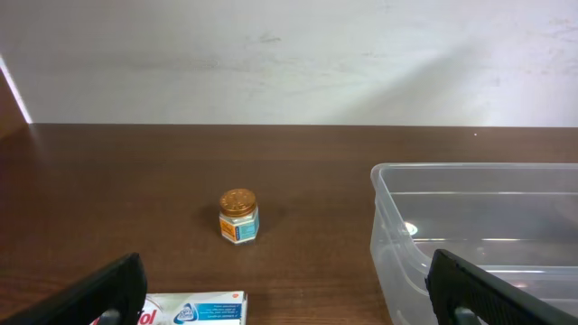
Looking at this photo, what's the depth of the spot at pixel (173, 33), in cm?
About 54.8cm
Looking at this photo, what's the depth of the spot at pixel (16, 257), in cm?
About 31.4cm
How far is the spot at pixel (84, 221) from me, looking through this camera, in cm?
About 36.4cm
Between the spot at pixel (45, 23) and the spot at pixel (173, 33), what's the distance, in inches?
About 9.2in
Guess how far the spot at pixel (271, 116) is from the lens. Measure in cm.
About 63.2cm
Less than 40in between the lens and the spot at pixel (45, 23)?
Yes
